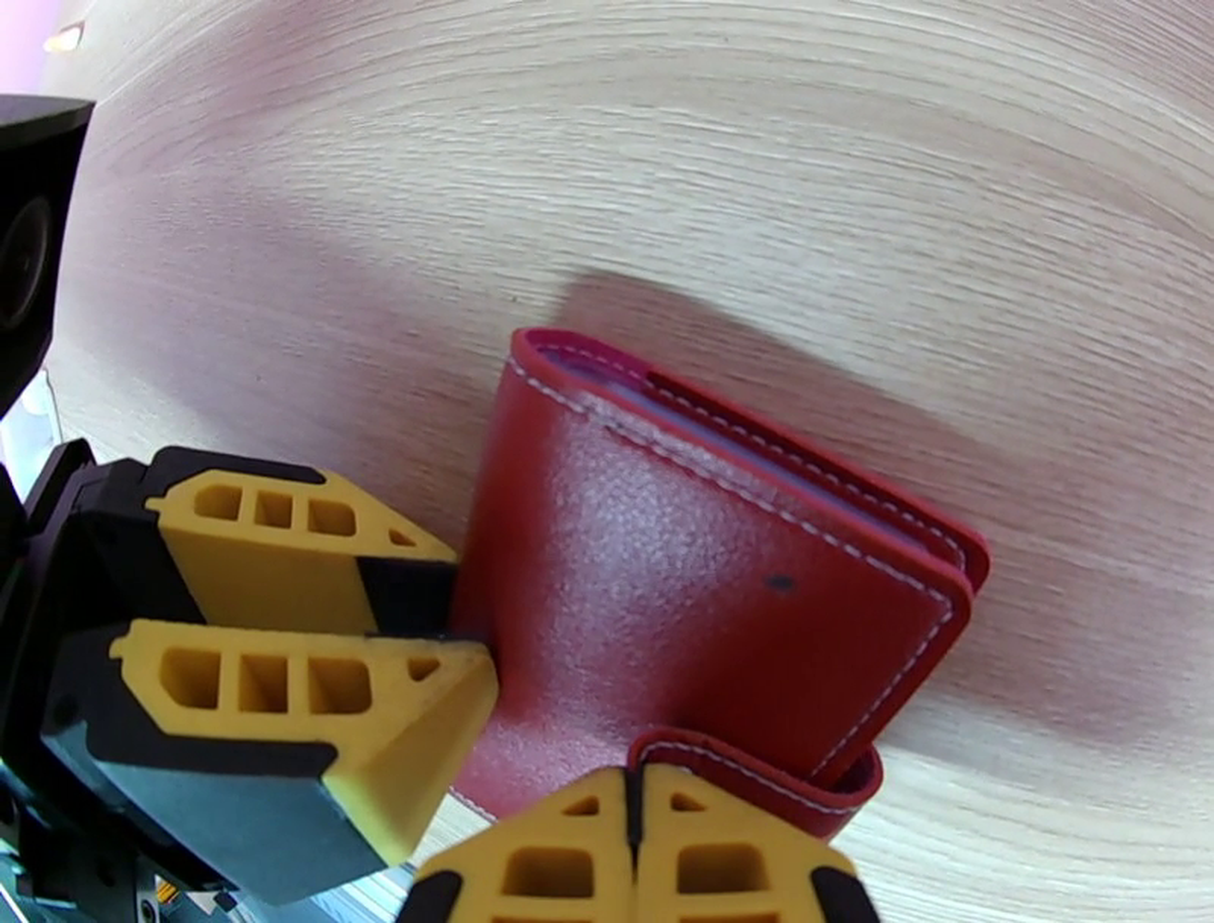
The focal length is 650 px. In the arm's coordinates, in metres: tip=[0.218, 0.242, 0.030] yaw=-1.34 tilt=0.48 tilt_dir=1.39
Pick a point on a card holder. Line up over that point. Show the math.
Card holder: pixel (685, 574)
Spot straight below the gripper: (697, 711)
Offset right in the image ≈ 0.005 m
Offset up in the image ≈ 0.037 m
Image right, in the arm's axes = (cos(yaw), sin(yaw)) = (cos(-1.34), sin(-1.34)) = (0.229, -0.973)
Image up, in the arm's axes = (-sin(yaw), cos(yaw)) = (0.973, 0.229)
Move = offset right * image right + offset up * image up = 0.005 * (0.229, -0.973) + 0.037 * (0.973, 0.229) = (0.037, 0.004) m
Target = tip + move = (0.218, 0.242) + (0.037, 0.004) = (0.255, 0.246) m
Distance to move = sqrt(0.037^2 + 0.004^2) = 0.037 m
Lined up already (within 0.02 m)? 0.037 >= 0.02, so no
